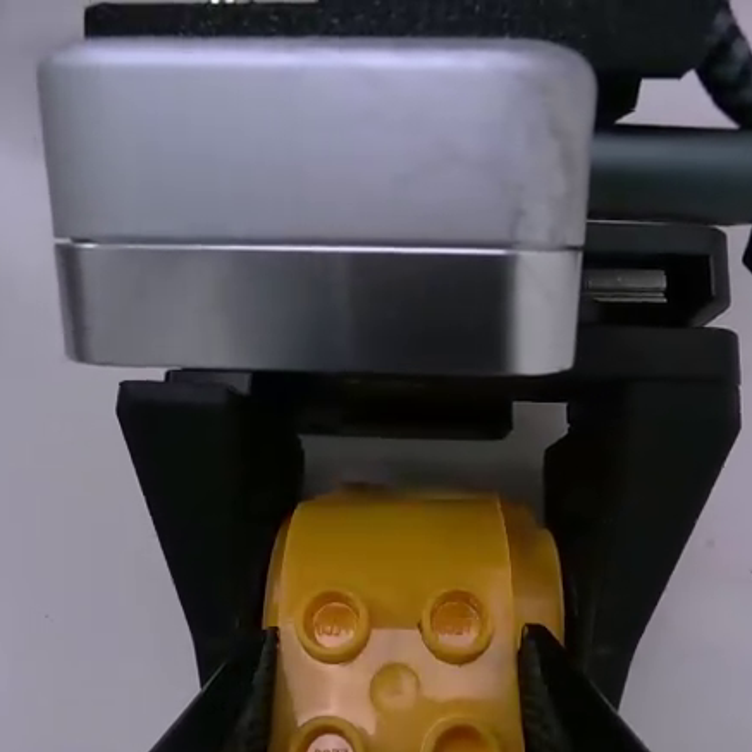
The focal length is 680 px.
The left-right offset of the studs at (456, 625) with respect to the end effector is 0.7 centimeters to the right.
